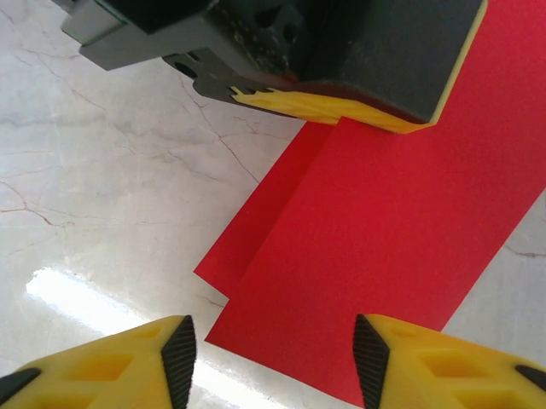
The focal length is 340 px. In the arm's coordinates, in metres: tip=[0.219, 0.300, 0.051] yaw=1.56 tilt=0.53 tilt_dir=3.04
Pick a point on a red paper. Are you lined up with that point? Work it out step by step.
Red paper: at (223, 268)
Where the gripper would land: (269, 304)
Gap right in the image ≈ -0.018 m
Gap up in the image ≈ 0.014 m
Image right, in the arm's axes = (cos(yaw), sin(yaw)) = (cos(1.56), sin(1.56)) = (0.011, 1.000)
Image up, in the arm's axes = (-sin(yaw), cos(yaw)) = (-1.000, 0.011)
Move = gap right * image right + gap up * image up = -0.018 * (0.011, 1.000) + 0.014 * (-1.000, 0.011) = (-0.014, -0.018) m
New position = tip + move = (0.219, 0.300) + (-0.014, -0.018) = (0.205, 0.282) m
Distance to move = sqrt((-0.014)^2 + (-0.018)^2) = 0.023 m
Lined up (within 0.02 m)? 0.023 >= 0.02, so no
